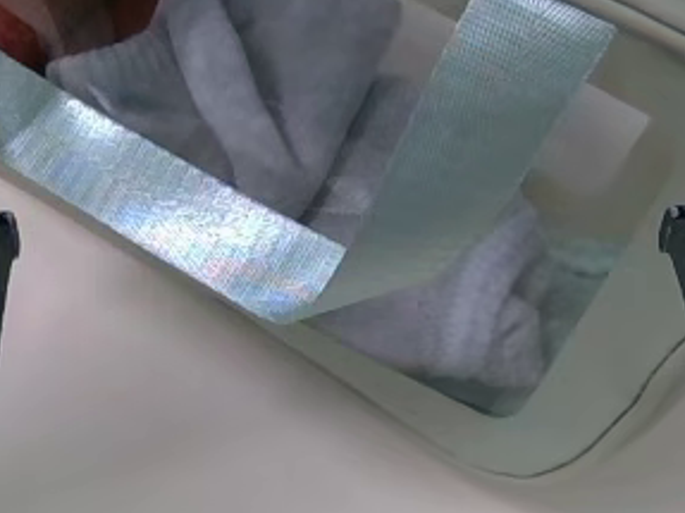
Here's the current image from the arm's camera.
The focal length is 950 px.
1. Measure how much further back point 32,27 is relative to point 535,3. In cm, please.
8.7
2. How much distance lies between point 514,299 and the shimmering silver-green strap seen at 220,232, point to point (cm)?
7.0
3. Give the 3D distance separating point 449,449 and point 349,51. In cm, please.
11.1
4. I'm trying to tell which is farther from the camera, point 304,101 or point 514,299.
point 304,101
5. How far does the camera sit from the shimmering silver-green strap seen at 220,232 (cm)?
22.6
6. Tell me how far into the scene point 449,449 sits, measured from the camera. In cm, please.
26.1
